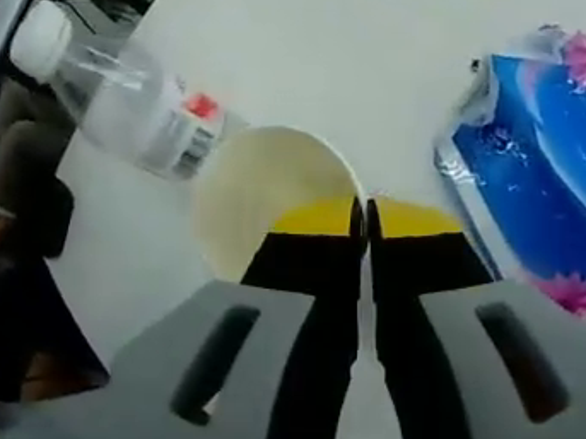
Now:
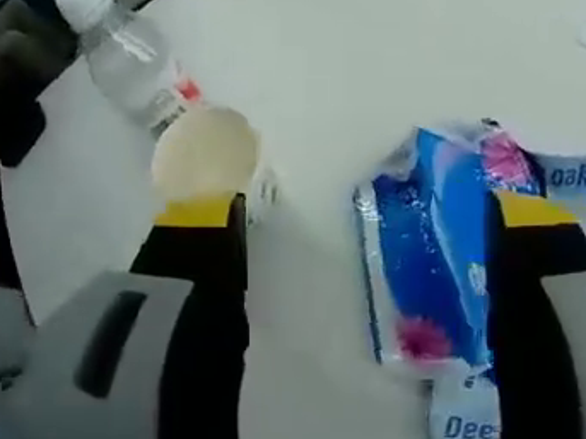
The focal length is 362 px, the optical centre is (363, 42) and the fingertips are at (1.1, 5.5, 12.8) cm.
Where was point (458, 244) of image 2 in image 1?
[580, 173]
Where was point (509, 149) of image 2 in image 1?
out of view
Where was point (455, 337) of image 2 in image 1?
out of view
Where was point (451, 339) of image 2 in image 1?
out of view
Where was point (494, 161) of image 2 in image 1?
[580, 68]
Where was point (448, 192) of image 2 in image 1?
[547, 117]
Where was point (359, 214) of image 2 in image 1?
[449, 179]
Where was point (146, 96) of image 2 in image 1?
[152, 129]
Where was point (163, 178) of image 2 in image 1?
[215, 216]
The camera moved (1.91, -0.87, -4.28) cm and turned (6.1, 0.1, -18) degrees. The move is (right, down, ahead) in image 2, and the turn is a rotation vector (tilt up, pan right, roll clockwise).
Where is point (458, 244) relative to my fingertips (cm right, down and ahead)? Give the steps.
Same point in image 1: (580, 173)
Lens distortion: too large to triangulate
Estimated depth ≈ 15.8 cm
Right of the camera ≈ 4.8 cm
Down from the camera ≈ 10.2 cm
Offset = (right, down, depth) - fingertips = (4.8, 10.2, 15.8) - (1.1, 5.5, 12.8) = (3.7, 4.7, 3.0) cm
Between the fingers? no
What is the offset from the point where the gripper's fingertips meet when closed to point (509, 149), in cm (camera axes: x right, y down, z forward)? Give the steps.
Same point in image 1: out of view, so can't triangulate
Estimated depth ≈ 20.2 cm
Right of the camera ≈ 9.0 cm
Down from the camera ≈ 6.6 cm
Offset = (right, down, depth) - fingertips = (9.0, 6.6, 20.2) - (1.1, 5.5, 12.8) = (7.9, 1.1, 7.4) cm
Between the fingers? no
